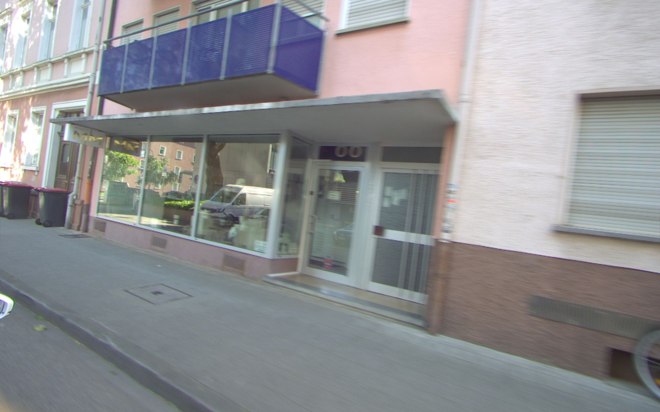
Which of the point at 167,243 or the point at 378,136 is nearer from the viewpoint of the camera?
the point at 378,136

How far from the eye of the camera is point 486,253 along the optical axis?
405 cm

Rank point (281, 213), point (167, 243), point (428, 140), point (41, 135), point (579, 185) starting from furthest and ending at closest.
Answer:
point (41, 135), point (167, 243), point (281, 213), point (428, 140), point (579, 185)

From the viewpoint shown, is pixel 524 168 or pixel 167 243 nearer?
pixel 524 168

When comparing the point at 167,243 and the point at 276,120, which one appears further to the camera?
the point at 167,243

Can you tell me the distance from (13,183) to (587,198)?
15.6 meters

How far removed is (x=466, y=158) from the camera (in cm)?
428

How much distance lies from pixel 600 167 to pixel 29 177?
1556 centimetres

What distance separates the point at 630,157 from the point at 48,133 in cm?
1447

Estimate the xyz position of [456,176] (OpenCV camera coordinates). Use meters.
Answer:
(1.57, -0.46, 4.24)

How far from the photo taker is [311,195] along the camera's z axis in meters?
6.45

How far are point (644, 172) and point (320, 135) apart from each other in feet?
14.0

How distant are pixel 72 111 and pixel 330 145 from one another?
9.06 metres

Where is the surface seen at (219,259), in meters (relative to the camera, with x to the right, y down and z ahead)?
(-2.13, 0.81, 6.45)

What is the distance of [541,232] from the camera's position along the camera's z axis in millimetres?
3812

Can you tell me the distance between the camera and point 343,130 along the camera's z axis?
17.7 feet

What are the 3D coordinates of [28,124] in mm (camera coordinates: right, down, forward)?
(-10758, -3099, 12029)

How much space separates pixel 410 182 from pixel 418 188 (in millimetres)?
175

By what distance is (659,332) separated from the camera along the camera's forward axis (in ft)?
10.3

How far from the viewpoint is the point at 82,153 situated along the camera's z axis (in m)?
9.54

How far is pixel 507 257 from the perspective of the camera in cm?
395

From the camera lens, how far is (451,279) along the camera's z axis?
4.24 metres

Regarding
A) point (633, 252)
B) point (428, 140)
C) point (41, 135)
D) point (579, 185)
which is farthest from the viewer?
point (41, 135)
